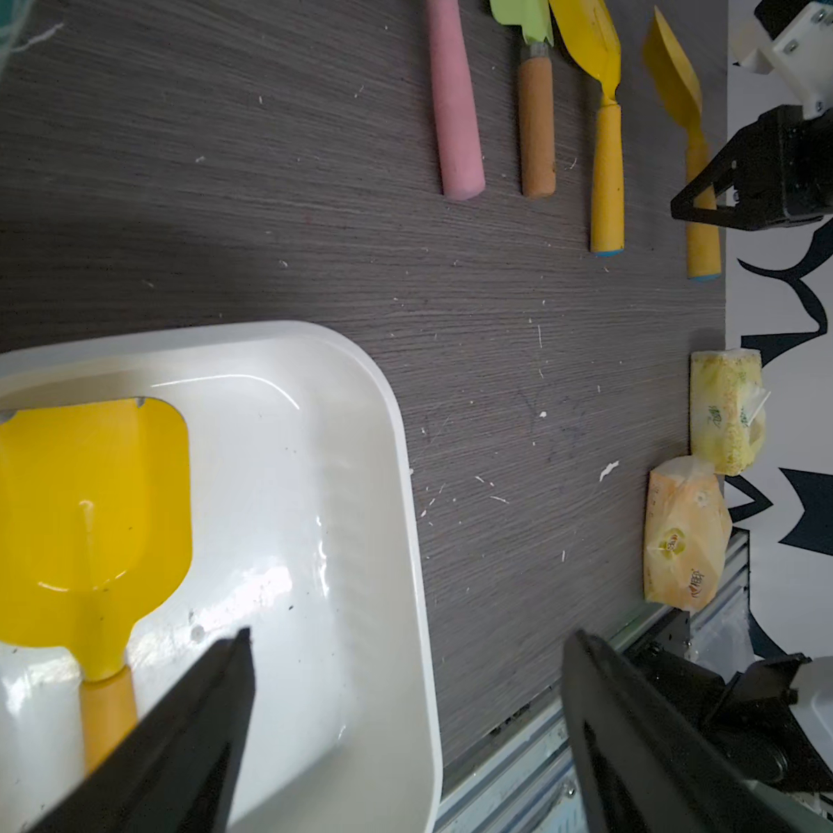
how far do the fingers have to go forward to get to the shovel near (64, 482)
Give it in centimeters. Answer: ~6.0 cm
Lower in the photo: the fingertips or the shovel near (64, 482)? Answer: the fingertips
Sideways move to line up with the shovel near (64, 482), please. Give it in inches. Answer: left by 4.2 in
